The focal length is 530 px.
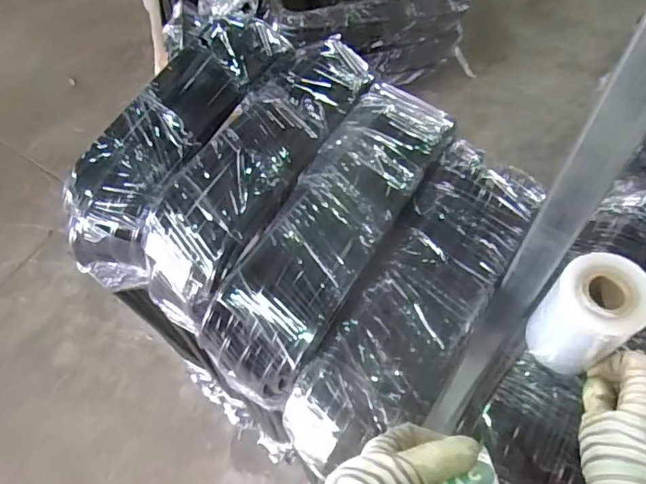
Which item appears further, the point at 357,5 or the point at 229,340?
the point at 357,5

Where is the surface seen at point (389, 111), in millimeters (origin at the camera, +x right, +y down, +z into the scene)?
(68, -135, 553)

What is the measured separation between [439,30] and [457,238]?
46.36 inches

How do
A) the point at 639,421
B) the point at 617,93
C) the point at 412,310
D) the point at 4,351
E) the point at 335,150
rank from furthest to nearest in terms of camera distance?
the point at 617,93 > the point at 4,351 > the point at 335,150 > the point at 412,310 > the point at 639,421

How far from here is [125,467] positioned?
1.24 m

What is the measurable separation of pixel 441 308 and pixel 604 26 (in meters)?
1.88

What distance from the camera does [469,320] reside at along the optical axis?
44.7 cm

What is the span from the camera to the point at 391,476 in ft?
1.05

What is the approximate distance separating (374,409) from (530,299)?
0.16m

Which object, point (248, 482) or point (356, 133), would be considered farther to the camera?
point (248, 482)

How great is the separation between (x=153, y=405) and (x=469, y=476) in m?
1.10

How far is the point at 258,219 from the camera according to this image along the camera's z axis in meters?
0.52

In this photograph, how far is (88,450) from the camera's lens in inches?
48.54

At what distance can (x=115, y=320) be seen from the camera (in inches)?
55.84

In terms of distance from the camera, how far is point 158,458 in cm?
124.9

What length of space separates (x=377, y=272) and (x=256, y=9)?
41.20 inches

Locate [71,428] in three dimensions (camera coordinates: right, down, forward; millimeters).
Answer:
(-582, 432, 1238)

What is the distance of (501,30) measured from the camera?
2.02 meters

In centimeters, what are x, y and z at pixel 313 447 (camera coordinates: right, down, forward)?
(-0.8, 16.8, 43.6)

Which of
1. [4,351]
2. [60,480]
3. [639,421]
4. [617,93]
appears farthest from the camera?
[617,93]

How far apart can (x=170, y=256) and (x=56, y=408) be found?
95.6 centimetres

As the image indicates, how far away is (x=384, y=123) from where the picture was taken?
55.1 cm

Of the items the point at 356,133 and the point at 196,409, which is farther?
the point at 196,409
